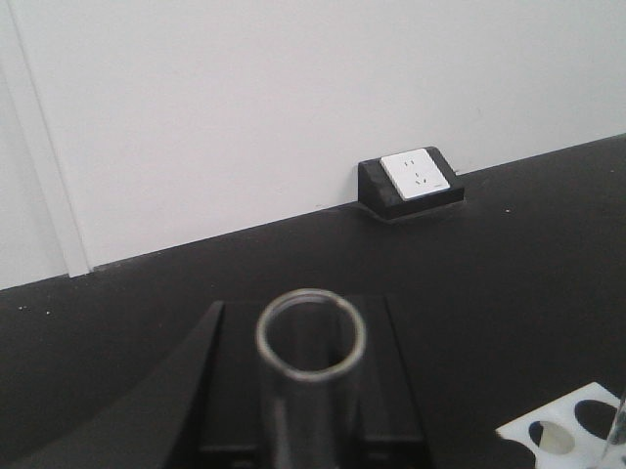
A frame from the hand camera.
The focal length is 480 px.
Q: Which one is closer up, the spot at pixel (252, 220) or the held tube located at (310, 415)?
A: Should be the held tube located at (310, 415).
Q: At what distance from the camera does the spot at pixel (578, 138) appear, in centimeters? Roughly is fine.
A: The depth is 96 centimeters.
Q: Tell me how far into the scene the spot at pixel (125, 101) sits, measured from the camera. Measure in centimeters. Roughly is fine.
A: About 61 centimeters from the camera.
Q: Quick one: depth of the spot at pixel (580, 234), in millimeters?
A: About 664 millimeters from the camera.
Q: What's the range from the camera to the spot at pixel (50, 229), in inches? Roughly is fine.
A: It's about 25 inches away.
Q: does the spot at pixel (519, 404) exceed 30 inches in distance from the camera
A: No
